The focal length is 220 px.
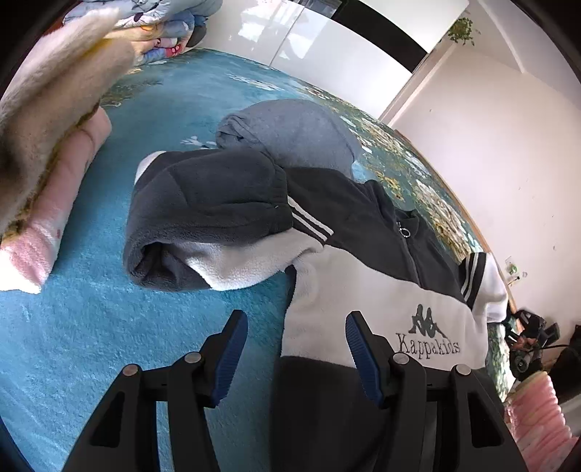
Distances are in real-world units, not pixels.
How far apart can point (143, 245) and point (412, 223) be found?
1.361 ft

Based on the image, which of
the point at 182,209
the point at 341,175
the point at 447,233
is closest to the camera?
the point at 182,209

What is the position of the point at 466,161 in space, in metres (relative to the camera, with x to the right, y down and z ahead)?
(1.906, -1.022, 1.749)

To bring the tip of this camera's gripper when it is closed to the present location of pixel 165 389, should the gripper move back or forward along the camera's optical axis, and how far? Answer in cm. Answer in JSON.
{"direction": "back", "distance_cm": 7.0}

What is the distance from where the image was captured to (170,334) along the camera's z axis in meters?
0.137

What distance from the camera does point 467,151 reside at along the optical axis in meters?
1.723

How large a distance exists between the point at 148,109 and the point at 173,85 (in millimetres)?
189

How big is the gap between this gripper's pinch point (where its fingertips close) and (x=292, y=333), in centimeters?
4.5

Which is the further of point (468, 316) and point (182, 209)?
point (468, 316)

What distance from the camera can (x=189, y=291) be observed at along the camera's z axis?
159 mm

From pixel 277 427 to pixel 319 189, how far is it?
267mm

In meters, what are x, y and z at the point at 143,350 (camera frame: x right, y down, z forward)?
(-0.105, 0.068, 0.120)

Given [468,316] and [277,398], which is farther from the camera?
[468,316]

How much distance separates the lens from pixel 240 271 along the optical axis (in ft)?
0.546

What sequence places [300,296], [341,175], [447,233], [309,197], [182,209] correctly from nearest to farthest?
[182,209], [300,296], [309,197], [341,175], [447,233]

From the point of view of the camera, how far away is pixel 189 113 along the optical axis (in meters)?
0.324

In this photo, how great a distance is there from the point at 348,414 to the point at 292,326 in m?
0.087

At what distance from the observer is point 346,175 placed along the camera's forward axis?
14.10 inches

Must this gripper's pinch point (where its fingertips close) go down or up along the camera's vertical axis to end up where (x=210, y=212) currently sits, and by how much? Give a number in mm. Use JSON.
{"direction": "up", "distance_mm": 65}

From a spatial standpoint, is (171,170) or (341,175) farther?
(341,175)

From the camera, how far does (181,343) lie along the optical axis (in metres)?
0.137

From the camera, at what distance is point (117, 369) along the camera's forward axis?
0.333 feet

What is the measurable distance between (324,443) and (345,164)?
38.6cm

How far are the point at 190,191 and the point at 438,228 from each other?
0.604m

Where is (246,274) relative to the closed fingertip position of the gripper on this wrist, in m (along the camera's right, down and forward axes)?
(-0.036, -0.019, 0.037)

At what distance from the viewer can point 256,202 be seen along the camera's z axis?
18.2 cm

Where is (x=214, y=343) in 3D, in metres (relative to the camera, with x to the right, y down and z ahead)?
(-0.033, 0.038, 0.084)
